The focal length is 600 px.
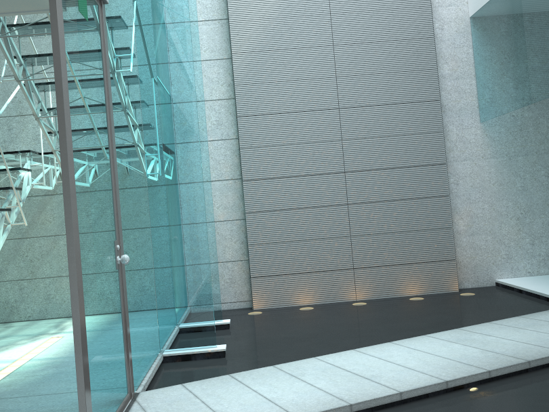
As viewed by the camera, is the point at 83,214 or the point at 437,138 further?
the point at 437,138

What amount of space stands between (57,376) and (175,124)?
176 cm

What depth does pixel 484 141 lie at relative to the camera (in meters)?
6.07

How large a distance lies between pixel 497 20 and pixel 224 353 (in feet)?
12.6

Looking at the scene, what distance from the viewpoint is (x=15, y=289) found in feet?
19.2

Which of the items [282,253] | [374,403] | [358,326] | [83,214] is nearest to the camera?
[83,214]

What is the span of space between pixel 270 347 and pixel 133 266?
1.29 metres

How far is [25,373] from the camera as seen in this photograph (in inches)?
148

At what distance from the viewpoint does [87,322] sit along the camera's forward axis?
2.36 meters

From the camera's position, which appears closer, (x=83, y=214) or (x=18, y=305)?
(x=83, y=214)

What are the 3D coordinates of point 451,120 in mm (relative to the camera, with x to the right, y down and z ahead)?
(1771, -862, 6059)

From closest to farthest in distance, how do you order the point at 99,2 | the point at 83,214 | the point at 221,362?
the point at 83,214, the point at 99,2, the point at 221,362

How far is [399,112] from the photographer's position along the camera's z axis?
5.84 m

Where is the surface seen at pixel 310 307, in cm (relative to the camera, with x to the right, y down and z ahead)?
(34, 95, 564)

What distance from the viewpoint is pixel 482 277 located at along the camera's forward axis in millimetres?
6064

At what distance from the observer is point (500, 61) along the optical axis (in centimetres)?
548

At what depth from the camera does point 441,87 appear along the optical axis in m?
6.06

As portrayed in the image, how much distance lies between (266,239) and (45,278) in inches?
87.0

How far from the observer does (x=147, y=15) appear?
4.04 m

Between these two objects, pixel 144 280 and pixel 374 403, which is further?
pixel 144 280

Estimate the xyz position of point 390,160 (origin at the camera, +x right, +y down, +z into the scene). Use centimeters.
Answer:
(112, -44, 583)

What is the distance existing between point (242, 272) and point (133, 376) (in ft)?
9.34

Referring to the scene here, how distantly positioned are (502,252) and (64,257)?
434 centimetres
